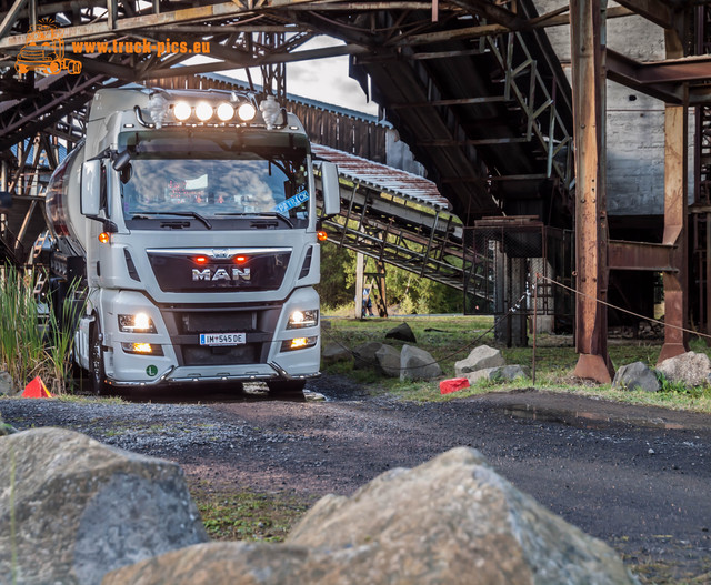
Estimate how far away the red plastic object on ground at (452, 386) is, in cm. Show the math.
Opposite edges: (439, 388), (468, 381)
Physical span ≈ 37.5 cm
Apparent span = √((468 - 439)² + (388 - 381)²) = 30 px
Focal length ≈ 870 px
Depth = focal length × physical span / apparent span = 870 × 37.5 / 30 = 1087.5 cm
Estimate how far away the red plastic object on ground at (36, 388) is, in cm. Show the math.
Opposite edges: (21, 396), (52, 396)
Physical span ≈ 36.0 cm
Apparent span = 52 - 21 = 31 px
Depth = focal length × physical span / apparent span = 870 × 36.0 / 31 = 1010.3 cm
